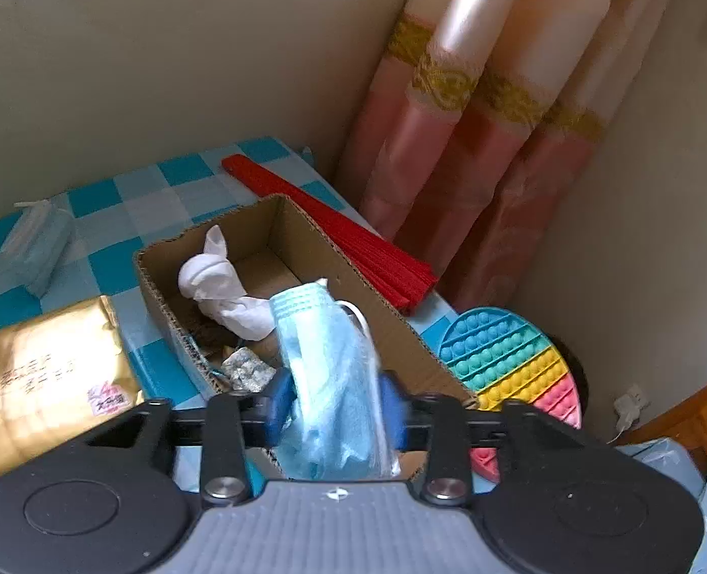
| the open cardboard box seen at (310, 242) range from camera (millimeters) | 297 |
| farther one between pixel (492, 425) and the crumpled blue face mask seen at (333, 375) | crumpled blue face mask seen at (333, 375) |
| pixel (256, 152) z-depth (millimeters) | 442 |
